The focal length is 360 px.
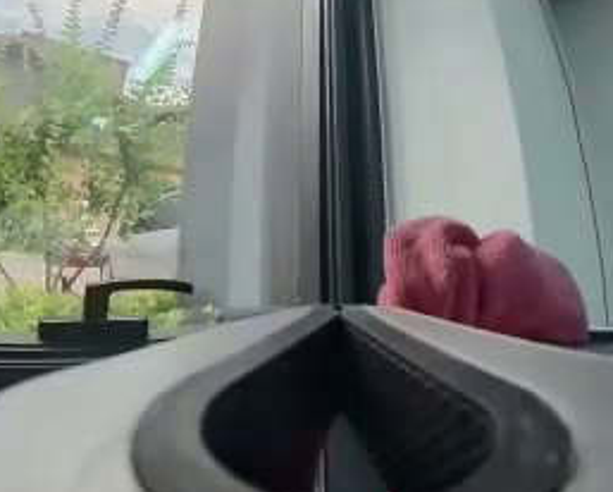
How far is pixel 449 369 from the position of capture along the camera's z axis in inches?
3.11

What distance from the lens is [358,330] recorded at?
109 mm

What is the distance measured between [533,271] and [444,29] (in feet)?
1.706

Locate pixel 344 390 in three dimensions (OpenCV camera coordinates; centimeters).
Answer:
(1.1, 4.6, 11.8)

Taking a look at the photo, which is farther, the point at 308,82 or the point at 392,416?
the point at 308,82

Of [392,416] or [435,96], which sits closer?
[392,416]

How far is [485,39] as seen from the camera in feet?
1.411

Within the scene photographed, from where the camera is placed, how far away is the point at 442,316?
4.60 inches

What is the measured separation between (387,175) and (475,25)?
28.4 centimetres

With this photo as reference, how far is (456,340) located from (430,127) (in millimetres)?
500

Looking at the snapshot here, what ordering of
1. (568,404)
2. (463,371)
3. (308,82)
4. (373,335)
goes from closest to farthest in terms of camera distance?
(568,404) < (463,371) < (373,335) < (308,82)

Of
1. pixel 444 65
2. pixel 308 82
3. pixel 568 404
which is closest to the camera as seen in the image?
pixel 568 404

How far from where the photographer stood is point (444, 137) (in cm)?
50.4

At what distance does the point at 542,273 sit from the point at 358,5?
0.643 meters

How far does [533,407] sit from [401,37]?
0.638m

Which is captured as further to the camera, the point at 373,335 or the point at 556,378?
the point at 373,335

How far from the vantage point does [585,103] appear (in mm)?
1463

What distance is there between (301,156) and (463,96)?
11.76 inches

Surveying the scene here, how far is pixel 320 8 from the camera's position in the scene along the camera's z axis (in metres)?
0.581

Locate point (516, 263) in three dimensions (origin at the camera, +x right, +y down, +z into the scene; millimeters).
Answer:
(75, 10, 122)

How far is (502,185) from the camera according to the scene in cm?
44.5

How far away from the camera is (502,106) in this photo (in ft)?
1.410

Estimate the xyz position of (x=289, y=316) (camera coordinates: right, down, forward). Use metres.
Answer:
(-0.005, 0.022, 0.116)
